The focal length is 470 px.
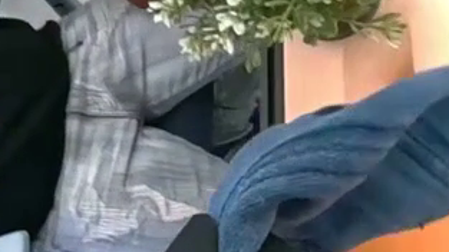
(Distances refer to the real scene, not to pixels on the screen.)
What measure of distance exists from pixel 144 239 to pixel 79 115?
0.18 m

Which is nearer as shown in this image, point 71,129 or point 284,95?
point 284,95

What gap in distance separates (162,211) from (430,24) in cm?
34.6

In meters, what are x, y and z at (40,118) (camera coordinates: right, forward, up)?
(-0.225, 0.547, 0.010)

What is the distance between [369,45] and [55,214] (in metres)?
0.40

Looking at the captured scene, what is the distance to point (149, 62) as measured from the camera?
2.049 feet

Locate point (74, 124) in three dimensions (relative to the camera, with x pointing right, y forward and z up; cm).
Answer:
(-19.4, 57.9, 0.3)

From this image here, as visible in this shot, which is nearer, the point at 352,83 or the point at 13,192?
the point at 352,83

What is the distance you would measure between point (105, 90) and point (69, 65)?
6.2 cm

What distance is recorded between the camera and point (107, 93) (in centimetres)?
60.5

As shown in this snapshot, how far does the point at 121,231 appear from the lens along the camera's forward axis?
0.54 meters

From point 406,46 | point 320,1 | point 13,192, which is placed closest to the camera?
point 320,1

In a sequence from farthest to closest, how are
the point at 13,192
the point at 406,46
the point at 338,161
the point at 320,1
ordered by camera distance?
the point at 13,192 > the point at 406,46 > the point at 320,1 > the point at 338,161

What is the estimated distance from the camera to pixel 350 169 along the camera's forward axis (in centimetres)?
9.3

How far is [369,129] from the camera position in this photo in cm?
9.3

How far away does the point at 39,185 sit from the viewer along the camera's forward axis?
54.2 centimetres

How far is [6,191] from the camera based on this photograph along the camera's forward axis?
513mm

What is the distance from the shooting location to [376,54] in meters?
0.35

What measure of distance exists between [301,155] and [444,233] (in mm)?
251

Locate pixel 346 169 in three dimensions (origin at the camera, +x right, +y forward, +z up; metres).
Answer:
(0.023, 0.093, -0.009)

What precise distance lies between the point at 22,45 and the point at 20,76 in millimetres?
48

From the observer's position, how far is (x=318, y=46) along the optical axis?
1.236 feet
